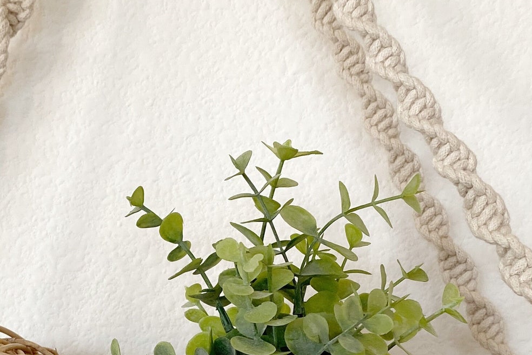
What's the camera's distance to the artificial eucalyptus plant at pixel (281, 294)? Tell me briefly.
Roughly 595mm.

